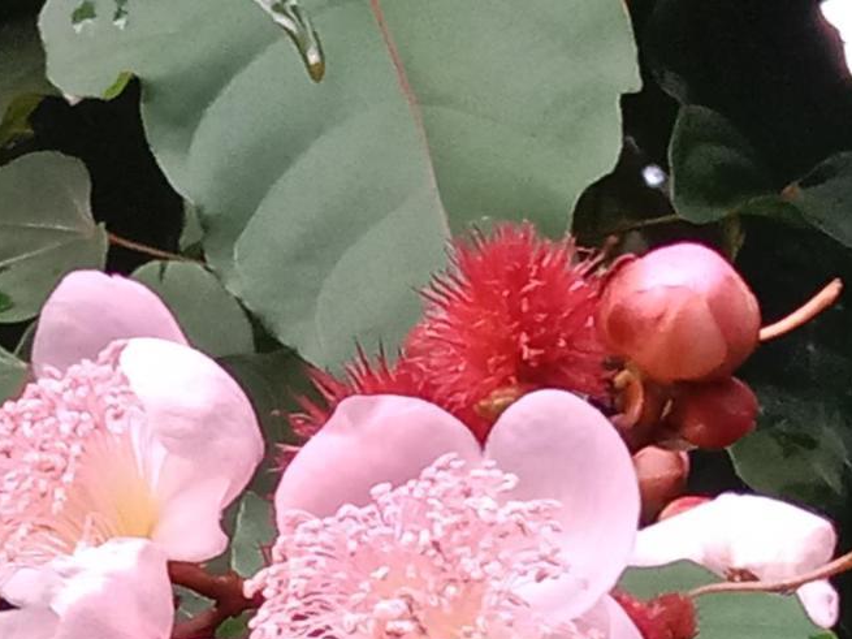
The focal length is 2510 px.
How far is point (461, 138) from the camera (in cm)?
29.5
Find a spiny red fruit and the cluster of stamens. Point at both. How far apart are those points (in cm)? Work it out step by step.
Spiny red fruit: at (507, 326), depth ≈ 24.0 cm
Cluster of stamens: at (409, 591), depth ≈ 23.4 cm
Gap in the image plane ≈ 2.7 cm
Depth gap = 24.0 - 23.4 = 0.6 cm
Total distance = √(gap in the image plane² + depth gap²) = √(2.7² + 0.6²) = 2.8 cm
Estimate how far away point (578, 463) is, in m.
0.232
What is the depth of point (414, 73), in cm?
30.3
